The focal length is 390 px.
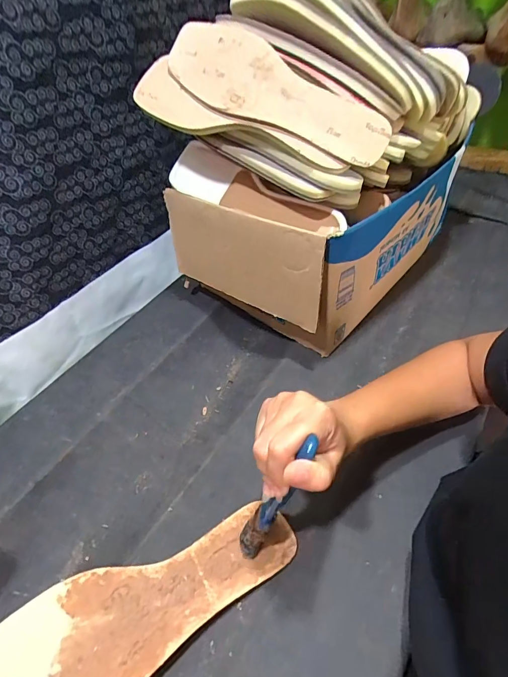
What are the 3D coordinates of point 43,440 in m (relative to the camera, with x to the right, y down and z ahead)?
(-0.241, 0.116, 0.440)

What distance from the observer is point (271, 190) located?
440 mm

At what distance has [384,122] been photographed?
14.57 inches

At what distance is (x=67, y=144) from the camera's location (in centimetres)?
57.7

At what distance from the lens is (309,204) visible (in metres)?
0.42

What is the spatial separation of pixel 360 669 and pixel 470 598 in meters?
0.13

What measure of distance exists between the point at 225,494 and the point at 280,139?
354 mm

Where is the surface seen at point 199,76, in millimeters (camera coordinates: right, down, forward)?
(-56, -271, 397)

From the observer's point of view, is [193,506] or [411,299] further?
[411,299]

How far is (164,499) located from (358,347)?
11.52 inches

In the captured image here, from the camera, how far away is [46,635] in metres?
0.29

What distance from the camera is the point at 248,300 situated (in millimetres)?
479

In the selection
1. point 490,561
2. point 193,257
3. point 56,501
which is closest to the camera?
point 490,561

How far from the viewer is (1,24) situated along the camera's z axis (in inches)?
18.54

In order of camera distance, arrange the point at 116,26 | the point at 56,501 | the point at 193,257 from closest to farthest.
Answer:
the point at 56,501, the point at 193,257, the point at 116,26

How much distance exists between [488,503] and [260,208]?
1.169ft

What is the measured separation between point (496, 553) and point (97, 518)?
36.6cm

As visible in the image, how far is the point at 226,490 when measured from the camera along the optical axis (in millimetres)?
385

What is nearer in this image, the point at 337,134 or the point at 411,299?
the point at 337,134

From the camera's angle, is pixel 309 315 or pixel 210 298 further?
pixel 210 298

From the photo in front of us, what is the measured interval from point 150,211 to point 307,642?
2.277 feet

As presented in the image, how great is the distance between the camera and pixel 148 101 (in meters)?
0.41

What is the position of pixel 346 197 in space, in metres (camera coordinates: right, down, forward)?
(0.092, -0.141, 0.386)
